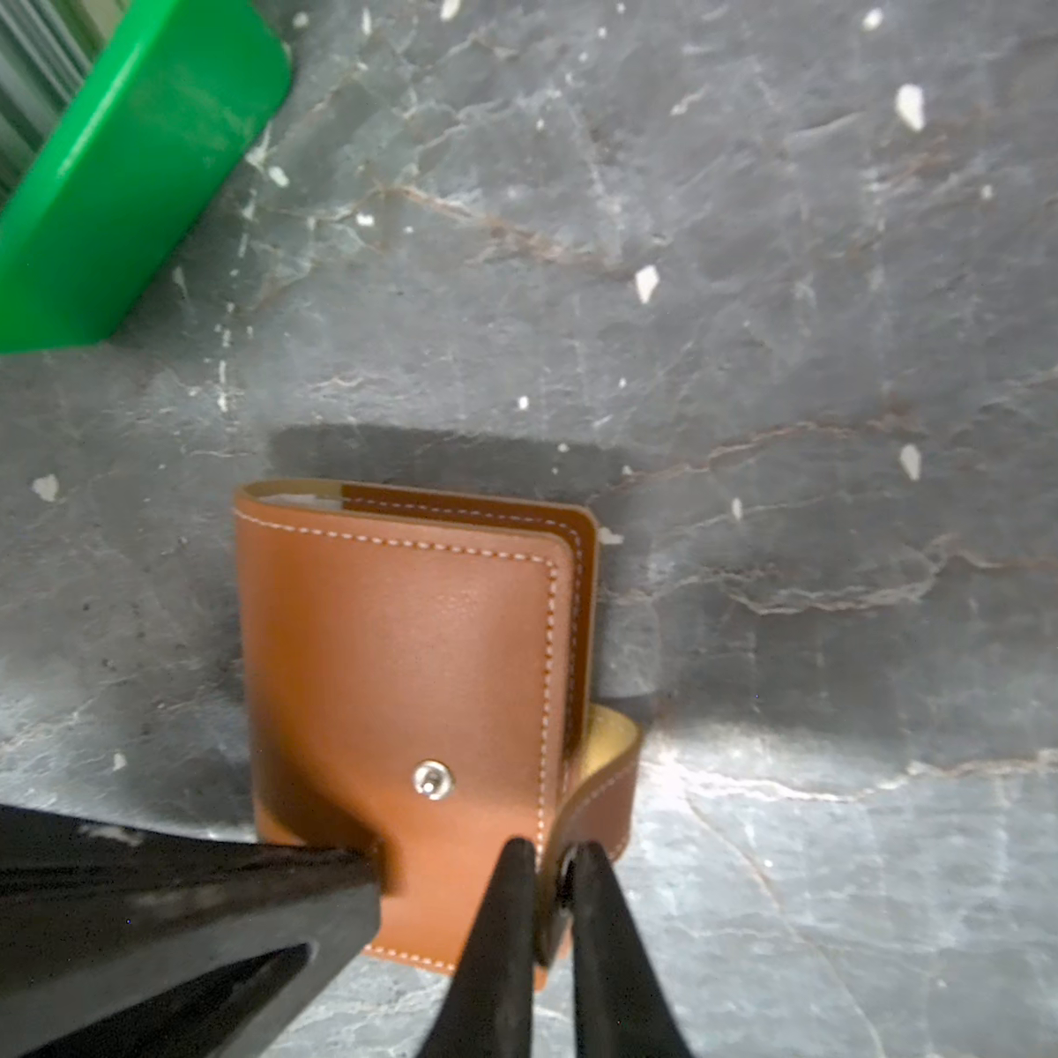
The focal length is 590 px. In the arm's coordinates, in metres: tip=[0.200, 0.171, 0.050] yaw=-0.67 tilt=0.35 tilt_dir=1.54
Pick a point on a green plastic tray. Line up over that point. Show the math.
Green plastic tray: at (111, 183)
Spot straight below the gripper: (549, 862)
Offset right in the picture ≈ -0.081 m
Offset up in the picture ≈ 0.103 m
Picture right, in the arm's axes = (cos(yaw), sin(yaw)) = (cos(-0.67), sin(-0.67)) = (0.784, -0.621)
Picture up, in the arm's axes = (-sin(yaw), cos(yaw)) = (0.621, 0.784)
Move = offset right · picture right + offset up · picture up = -0.081 · (0.784, -0.621) + 0.103 · (0.621, 0.784) = (0.000, 0.131) m
New position = tip + move = (0.200, 0.171) + (0.000, 0.131) = (0.200, 0.302) m
Distance to move = √(0.000² + 0.131²) = 0.131 m
Lined up before moving (within 0.02 m)? 0.131 ≥ 0.02, so no
